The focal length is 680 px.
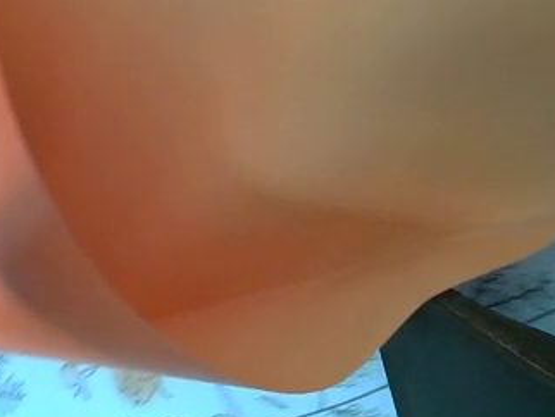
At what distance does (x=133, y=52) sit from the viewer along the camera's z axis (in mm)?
185

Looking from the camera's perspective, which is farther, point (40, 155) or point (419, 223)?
point (40, 155)

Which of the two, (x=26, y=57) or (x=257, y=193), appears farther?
(x=26, y=57)

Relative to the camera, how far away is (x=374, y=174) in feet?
0.513

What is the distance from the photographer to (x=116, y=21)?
18.6 centimetres

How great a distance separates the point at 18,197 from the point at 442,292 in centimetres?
13.0

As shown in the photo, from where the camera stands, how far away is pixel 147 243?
18.9 cm

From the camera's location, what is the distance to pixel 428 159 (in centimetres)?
15.1

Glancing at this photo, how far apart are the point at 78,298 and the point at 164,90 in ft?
0.214

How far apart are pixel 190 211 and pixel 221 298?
0.025m

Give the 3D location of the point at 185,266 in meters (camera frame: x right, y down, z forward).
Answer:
(-0.025, 0.016, 0.185)

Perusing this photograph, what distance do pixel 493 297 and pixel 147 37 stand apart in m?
0.108

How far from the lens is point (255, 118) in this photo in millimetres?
169

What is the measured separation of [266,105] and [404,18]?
3.8cm

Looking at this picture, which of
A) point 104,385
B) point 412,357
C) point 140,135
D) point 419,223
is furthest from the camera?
point 104,385

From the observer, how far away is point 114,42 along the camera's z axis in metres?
0.187

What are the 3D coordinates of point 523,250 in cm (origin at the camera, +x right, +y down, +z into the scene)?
(4.8, 0.8, 14.4)

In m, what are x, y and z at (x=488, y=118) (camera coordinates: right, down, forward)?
(0.042, -0.018, 0.145)

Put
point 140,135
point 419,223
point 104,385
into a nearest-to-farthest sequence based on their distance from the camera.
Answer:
point 419,223 → point 140,135 → point 104,385

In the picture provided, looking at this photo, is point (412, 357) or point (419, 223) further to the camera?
point (419, 223)

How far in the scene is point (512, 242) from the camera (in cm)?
14.5

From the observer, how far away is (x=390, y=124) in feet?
0.504

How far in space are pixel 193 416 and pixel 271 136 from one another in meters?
0.084
